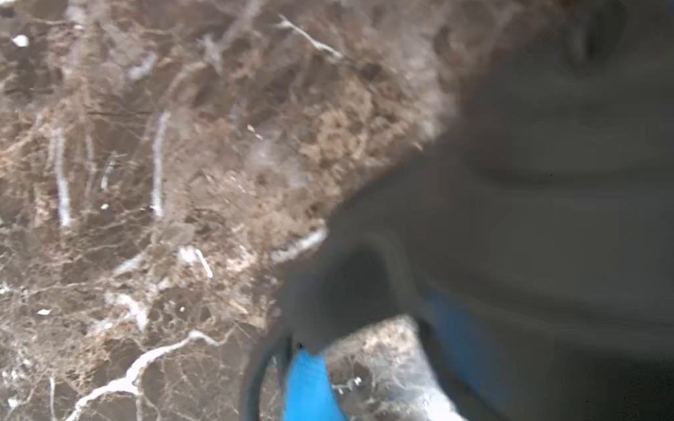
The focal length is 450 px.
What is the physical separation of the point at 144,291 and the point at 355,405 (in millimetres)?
107

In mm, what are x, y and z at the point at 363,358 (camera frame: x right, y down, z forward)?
(10, 56, 176)

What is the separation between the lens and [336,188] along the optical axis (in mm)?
166

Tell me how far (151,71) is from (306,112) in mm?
65

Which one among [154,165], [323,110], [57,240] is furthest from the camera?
[57,240]

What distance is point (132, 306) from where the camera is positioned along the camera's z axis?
0.200 metres

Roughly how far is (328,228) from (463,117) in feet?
0.190

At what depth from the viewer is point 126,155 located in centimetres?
18.5

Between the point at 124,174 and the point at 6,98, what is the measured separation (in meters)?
0.066

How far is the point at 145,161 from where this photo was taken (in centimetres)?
18.4

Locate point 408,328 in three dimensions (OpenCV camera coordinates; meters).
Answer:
(0.026, 0.043, 0.169)

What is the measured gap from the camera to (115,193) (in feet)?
0.625

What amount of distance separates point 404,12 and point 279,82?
0.047 m

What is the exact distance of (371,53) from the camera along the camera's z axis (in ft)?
0.510

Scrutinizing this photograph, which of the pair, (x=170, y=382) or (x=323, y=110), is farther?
(x=170, y=382)

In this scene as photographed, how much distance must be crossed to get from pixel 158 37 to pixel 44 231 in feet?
0.351

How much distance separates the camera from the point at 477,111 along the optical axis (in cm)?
14.4

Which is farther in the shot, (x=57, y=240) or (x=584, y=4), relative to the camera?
(x=57, y=240)

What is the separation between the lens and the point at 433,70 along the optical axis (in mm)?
152

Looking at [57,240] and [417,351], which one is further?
[57,240]

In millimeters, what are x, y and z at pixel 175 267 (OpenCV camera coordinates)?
(-72, 24, 190)

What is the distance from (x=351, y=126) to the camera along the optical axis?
0.529 ft

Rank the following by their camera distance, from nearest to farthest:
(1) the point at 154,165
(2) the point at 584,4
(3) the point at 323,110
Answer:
(2) the point at 584,4 → (3) the point at 323,110 → (1) the point at 154,165
